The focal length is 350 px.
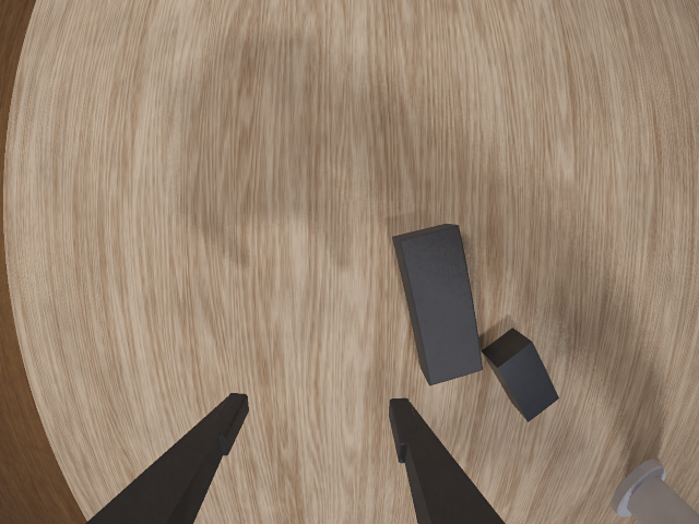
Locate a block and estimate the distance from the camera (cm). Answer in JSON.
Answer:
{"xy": [521, 373], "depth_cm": 22.3}

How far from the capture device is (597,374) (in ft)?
0.859

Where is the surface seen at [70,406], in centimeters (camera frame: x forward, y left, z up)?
(26.0, 29.0, -15.0)

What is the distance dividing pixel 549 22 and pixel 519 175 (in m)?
0.151

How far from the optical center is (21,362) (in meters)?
0.956

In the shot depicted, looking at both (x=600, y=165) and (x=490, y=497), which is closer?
(x=600, y=165)

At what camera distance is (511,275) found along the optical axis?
0.247m

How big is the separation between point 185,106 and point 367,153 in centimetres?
14.3

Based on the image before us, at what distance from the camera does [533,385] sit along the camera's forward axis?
0.225 meters

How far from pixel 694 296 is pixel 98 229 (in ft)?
1.957

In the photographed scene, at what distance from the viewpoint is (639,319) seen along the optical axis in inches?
10.06

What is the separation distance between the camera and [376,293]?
9.73 inches

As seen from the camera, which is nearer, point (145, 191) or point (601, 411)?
point (145, 191)

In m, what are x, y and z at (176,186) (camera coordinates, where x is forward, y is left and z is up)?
(0.234, 0.129, 0.056)

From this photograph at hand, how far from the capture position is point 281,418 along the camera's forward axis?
260 mm

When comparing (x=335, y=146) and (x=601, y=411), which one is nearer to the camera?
(x=335, y=146)

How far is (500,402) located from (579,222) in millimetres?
164

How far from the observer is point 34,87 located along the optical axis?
0.216 m
